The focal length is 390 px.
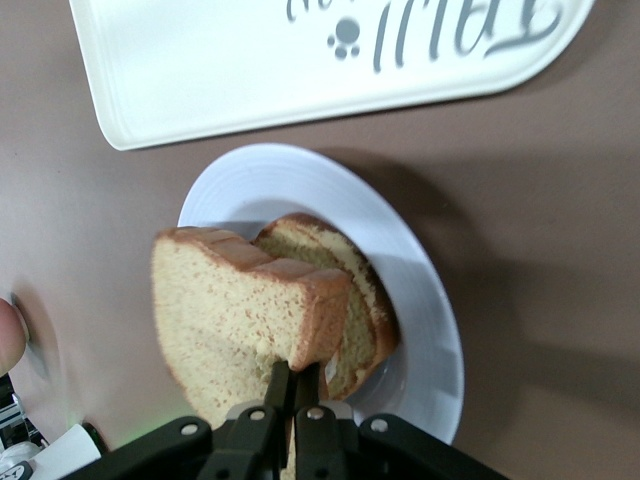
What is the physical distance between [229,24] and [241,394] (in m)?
0.22

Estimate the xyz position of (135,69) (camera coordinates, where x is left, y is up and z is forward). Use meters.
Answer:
(0.155, 0.143, 0.319)

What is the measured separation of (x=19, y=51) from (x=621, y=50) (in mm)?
585

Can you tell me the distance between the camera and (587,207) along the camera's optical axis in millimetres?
154

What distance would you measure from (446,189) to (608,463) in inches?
5.65

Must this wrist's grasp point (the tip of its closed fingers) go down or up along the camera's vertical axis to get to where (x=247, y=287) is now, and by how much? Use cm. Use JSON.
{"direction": "up", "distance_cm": 4.1}

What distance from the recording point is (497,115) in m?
0.17

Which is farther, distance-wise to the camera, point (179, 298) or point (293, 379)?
point (179, 298)

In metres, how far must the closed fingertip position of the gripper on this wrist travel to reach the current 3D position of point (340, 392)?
0.06

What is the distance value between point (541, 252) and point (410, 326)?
2.62 inches

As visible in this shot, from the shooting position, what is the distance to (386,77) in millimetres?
189

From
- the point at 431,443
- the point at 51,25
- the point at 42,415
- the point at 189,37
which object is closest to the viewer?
the point at 431,443

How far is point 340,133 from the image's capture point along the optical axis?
0.708ft

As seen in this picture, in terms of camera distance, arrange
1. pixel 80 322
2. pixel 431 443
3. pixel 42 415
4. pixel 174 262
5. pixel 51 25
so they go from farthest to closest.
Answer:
1. pixel 42 415
2. pixel 80 322
3. pixel 51 25
4. pixel 174 262
5. pixel 431 443

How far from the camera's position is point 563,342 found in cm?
17.2

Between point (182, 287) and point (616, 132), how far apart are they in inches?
7.88

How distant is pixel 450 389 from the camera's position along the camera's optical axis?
0.579 ft

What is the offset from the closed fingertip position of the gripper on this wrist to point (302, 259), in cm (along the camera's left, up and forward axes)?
(0.0, 5.0, 4.8)

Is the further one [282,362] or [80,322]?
[80,322]

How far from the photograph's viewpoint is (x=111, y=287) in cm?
47.0

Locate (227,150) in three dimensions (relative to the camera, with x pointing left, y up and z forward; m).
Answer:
(0.068, 0.065, 0.276)

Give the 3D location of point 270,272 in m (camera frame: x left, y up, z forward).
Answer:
(0.020, -0.012, 0.152)

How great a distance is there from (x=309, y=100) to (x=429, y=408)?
17.6 centimetres

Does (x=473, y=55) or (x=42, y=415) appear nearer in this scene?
(x=473, y=55)

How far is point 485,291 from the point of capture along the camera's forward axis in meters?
0.19

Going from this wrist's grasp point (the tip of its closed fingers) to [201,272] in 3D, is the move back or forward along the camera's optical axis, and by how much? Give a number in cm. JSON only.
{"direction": "forward", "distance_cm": 1.9}

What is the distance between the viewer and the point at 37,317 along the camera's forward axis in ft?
2.42
